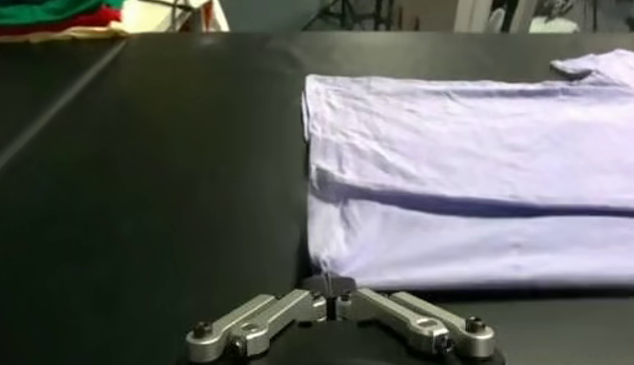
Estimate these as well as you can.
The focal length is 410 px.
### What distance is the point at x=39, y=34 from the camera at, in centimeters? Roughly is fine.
Roughly 61 centimeters.

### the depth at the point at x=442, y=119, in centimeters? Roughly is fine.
41 centimeters, roughly.

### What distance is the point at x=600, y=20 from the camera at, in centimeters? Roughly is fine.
Close to 359 centimeters.

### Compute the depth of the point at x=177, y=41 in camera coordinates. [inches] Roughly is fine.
Looks like 24 inches.

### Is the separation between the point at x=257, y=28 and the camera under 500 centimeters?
Yes

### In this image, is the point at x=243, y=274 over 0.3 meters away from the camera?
No

